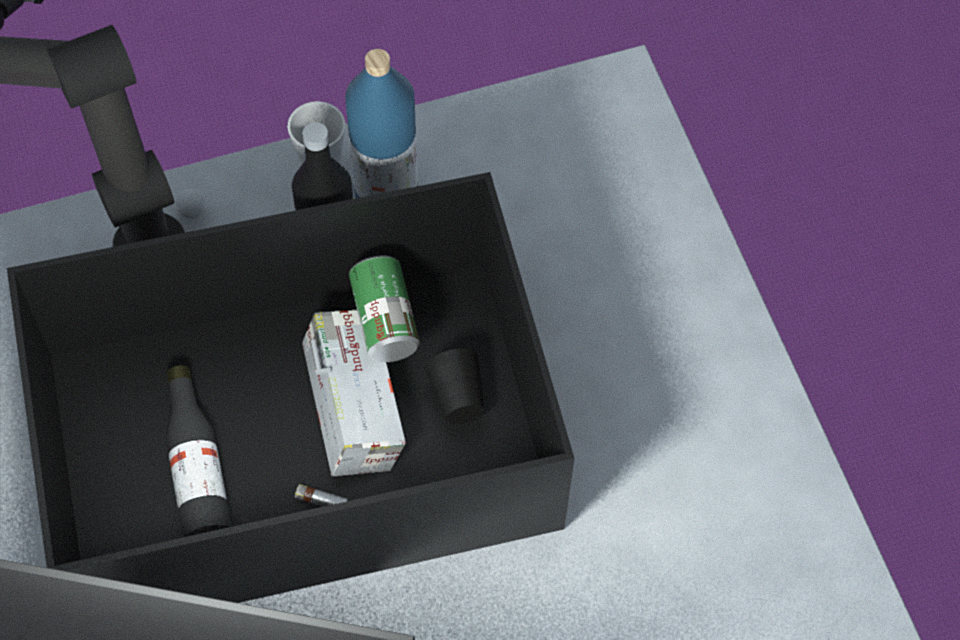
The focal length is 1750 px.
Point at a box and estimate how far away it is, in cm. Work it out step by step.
Pixel: (352, 397)
Endpoints: (335, 311), (371, 472)
Apparent size = sqrt((371 - 335)^2 + (472 - 311)^2) = 165 px
Real size ≈ 21.0 cm
Distance = focal length * real size / apparent size = 1750 * 21.0 / 165 = 222.7 cm
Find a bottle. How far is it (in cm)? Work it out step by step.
Pixel: (381, 128)
Endpoints: (348, 125), (415, 119)
Apparent size = sqrt((415 - 348)^2 + (125 - 119)^2) = 67 px
Real size ≈ 8.5 cm
Distance = focal length * real size / apparent size = 1750 * 8.5 / 67 = 222.0 cm
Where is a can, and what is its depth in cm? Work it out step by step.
Pixel: (384, 308)
Endpoints: (372, 257), (396, 360)
Apparent size = sqrt((396 - 372)^2 + (360 - 257)^2) = 106 px
Real size ≈ 13.3 cm
Distance = focal length * real size / apparent size = 1750 * 13.3 / 106 = 219.6 cm
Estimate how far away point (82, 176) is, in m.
3.445
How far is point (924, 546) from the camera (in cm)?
309.4
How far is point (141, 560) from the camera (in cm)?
194.5
